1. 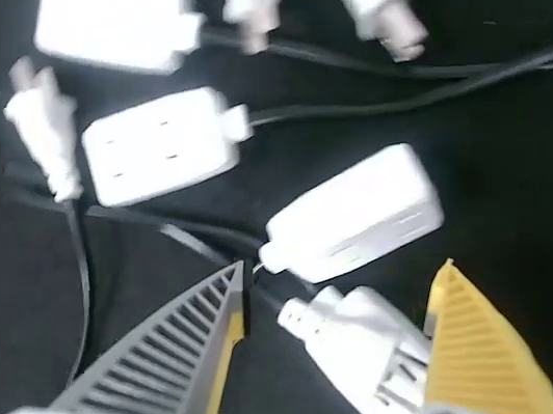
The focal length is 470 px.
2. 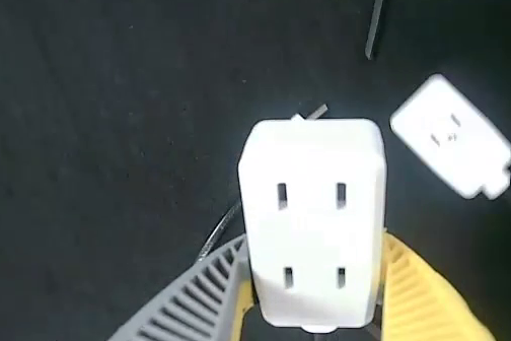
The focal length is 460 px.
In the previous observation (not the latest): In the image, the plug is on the left.
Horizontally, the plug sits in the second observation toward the right.
